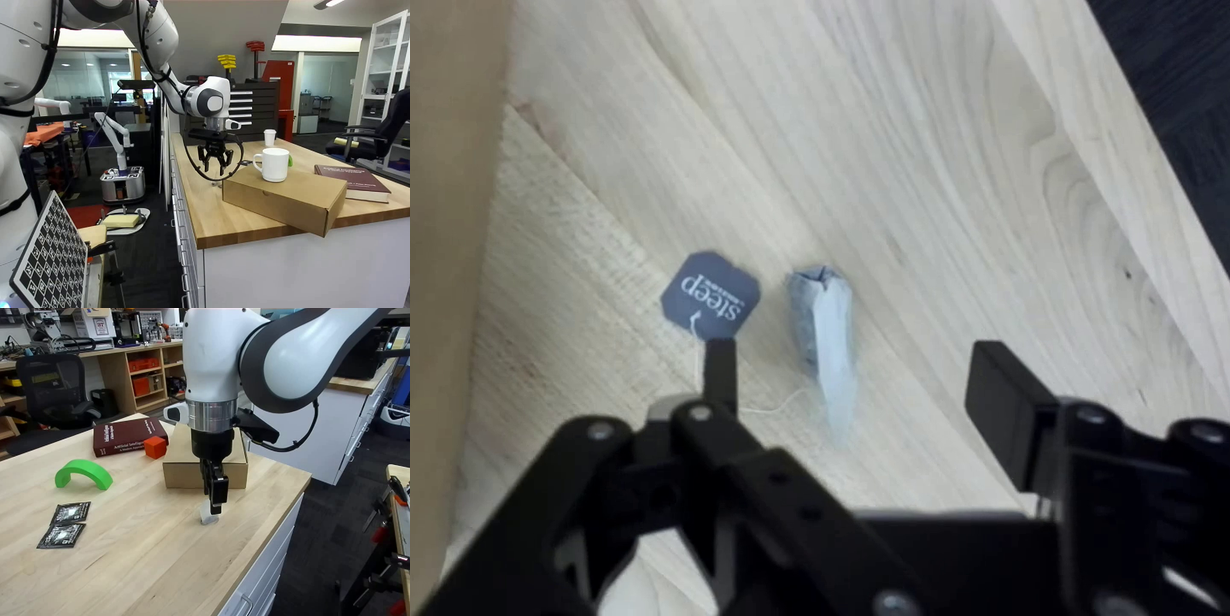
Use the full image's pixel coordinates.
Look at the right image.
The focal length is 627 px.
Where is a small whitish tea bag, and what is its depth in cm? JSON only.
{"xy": [829, 334], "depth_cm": 21.1}
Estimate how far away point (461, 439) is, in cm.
21.7
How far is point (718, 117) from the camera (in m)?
0.19
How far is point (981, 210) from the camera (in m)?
0.21
